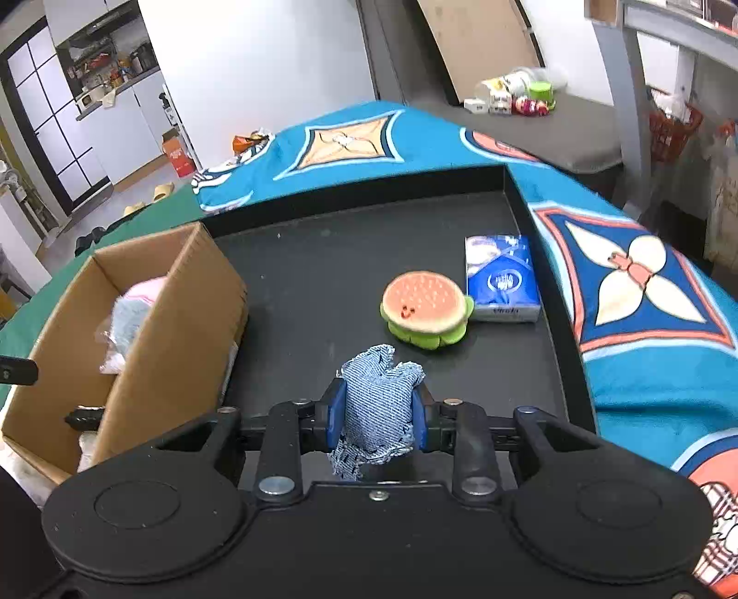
Question: What's the actual width across the plush burger?
a: 11.9 centimetres
b: 23.4 centimetres
c: 6.1 centimetres
d: 3.1 centimetres
Answer: c

Question: distance from camera to the black tray?
a: 64.6 centimetres
b: 137.6 centimetres
c: 30.3 centimetres
d: 14.2 centimetres
Answer: c

Question: Work out how far the blue tissue pack located at x=501, y=277 is from the box located at x=153, y=340.
a: 11.6 centimetres
b: 23.0 centimetres
Answer: b

